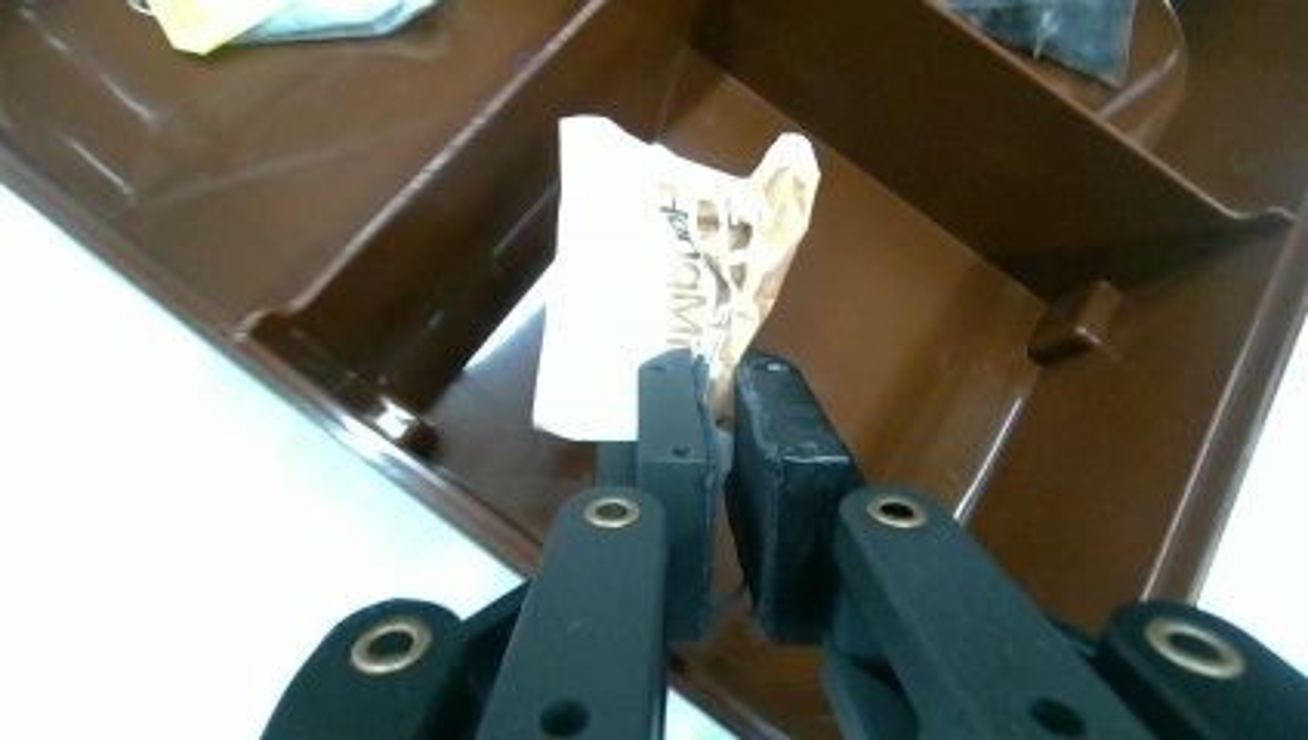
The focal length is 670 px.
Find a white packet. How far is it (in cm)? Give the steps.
Position in the image: (680, 232)
Edges: (552, 274), (777, 295)
Apparent size = √((777 − 552)² + (295 − 274)²) = 226 px
Real size ≈ 3.4 cm
Depth = focal length × real size ÷ apparent size = 670 × 3.4 ÷ 226 = 10.1 cm
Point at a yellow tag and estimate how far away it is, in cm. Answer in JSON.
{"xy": [205, 35], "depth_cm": 14.8}
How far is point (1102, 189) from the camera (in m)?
0.135
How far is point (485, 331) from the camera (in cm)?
14.7
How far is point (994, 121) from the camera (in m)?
0.138
